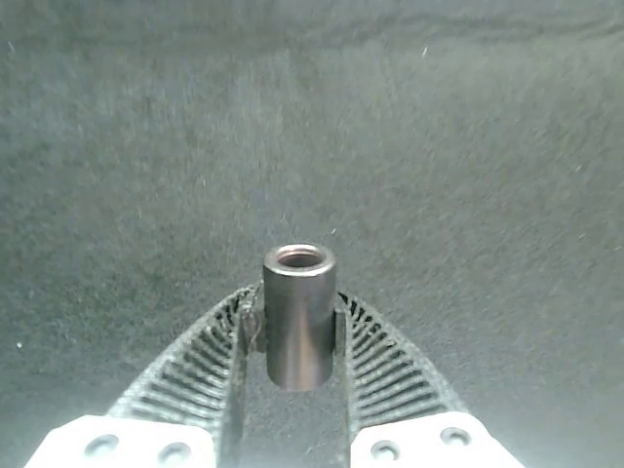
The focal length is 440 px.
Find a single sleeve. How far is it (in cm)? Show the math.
Pixel: (299, 340)
Edges: (294, 391), (299, 244)
Size in the image = sqrt((299 - 294)^2 + (391 - 244)^2) = 147 px
Physical size ≈ 4.0 cm
Depth = focal length * physical size / size in the image = 440 * 4.0 / 147 = 12.0 cm
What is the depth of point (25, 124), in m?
0.183
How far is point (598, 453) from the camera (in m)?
0.201
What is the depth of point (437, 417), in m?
0.081
